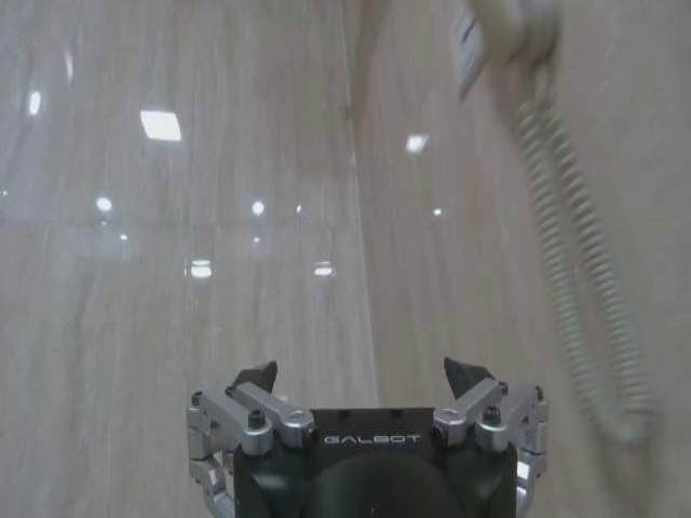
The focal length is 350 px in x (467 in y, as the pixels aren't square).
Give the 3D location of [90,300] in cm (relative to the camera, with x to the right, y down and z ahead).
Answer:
(-49.9, 5.0, 67.2)

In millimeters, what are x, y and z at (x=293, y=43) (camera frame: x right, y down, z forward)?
(-157, -471, 988)

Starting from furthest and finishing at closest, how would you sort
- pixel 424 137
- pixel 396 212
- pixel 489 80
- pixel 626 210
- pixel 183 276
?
pixel 183 276
pixel 396 212
pixel 424 137
pixel 489 80
pixel 626 210

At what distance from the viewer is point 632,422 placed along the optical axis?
21.6cm

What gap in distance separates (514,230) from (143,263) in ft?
2.29

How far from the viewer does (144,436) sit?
0.62m

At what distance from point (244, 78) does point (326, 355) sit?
0.59m

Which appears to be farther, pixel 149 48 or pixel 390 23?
pixel 149 48

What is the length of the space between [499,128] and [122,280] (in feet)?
2.32

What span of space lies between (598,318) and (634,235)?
47 millimetres

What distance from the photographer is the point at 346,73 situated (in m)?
1.00

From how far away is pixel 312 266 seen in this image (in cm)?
80.2

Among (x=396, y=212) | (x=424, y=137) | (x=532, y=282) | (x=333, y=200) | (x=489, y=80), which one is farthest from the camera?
(x=333, y=200)

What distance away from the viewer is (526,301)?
0.31 m

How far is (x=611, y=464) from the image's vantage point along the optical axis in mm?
229

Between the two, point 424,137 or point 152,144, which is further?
point 152,144

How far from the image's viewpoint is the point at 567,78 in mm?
266

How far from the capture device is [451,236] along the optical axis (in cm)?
43.0

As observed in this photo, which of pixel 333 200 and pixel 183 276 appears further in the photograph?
pixel 333 200

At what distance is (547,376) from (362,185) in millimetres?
602

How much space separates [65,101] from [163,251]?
358mm

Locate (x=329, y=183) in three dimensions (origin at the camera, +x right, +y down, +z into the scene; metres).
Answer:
(-0.048, -0.154, 0.882)

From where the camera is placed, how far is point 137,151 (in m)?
0.79
